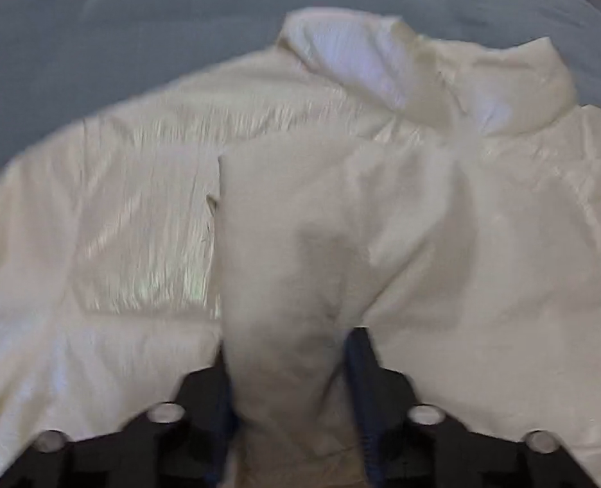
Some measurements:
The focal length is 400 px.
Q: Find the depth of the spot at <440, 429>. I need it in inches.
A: Roughly 3 in.
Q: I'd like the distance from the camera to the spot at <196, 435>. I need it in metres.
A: Its depth is about 0.07 m.
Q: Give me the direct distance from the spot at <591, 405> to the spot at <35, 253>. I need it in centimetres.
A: It comes to 27 cm.
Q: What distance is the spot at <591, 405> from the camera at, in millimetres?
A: Roughly 131 mm.
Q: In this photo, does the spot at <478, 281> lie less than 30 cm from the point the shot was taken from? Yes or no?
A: yes
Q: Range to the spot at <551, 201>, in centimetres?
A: Depth: 19 cm.
